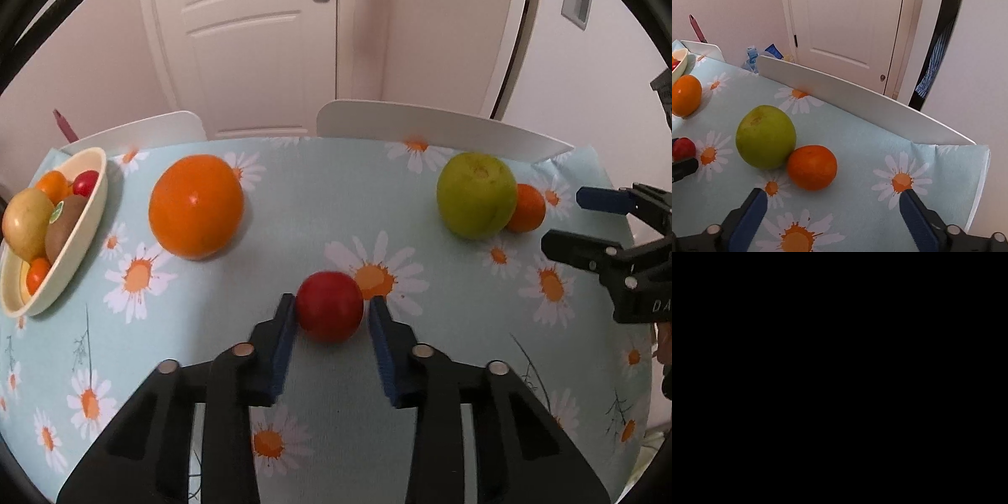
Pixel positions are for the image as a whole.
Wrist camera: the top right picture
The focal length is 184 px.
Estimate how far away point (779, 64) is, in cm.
19.5
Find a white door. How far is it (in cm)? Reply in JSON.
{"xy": [847, 4], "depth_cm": 83.3}
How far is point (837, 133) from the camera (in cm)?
17.7
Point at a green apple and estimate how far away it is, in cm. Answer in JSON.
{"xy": [766, 137], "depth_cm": 12.6}
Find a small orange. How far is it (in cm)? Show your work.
Location: (812, 167)
Edges: (786, 167), (837, 167)
Span in the image = 837 − 786 = 51 px
True span ≈ 3.9 cm
Depth = focal length × true span / span in the image = 184 × 3.9 / 51 = 14.1 cm
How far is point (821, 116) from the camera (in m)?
0.188
